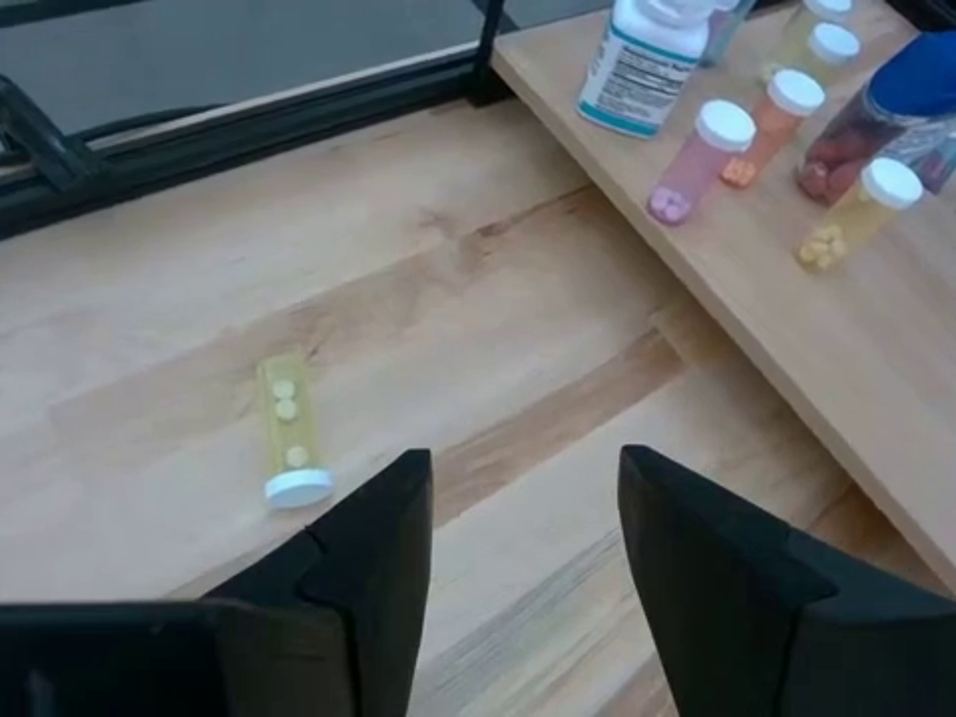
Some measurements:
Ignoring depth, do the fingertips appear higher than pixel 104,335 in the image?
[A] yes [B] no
[B] no
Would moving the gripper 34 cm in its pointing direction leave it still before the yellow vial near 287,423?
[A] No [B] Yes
[A] No
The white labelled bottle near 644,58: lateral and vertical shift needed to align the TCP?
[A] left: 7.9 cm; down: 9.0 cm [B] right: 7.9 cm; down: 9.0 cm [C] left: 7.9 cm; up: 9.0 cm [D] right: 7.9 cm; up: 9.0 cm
[D] right: 7.9 cm; up: 9.0 cm
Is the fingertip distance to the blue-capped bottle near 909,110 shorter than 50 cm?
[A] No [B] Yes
[B] Yes
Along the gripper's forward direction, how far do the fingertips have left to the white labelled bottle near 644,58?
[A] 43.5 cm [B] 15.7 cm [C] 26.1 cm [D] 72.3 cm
[C] 26.1 cm
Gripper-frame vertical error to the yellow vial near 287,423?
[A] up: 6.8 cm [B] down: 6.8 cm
[B] down: 6.8 cm
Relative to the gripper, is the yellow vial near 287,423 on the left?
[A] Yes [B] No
[A] Yes
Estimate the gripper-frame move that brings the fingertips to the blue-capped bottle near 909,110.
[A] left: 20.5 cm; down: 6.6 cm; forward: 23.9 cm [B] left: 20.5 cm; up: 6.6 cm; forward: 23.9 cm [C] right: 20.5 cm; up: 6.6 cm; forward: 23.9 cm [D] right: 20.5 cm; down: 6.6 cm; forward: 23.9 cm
[C] right: 20.5 cm; up: 6.6 cm; forward: 23.9 cm
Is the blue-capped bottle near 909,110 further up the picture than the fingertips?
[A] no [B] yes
[B] yes
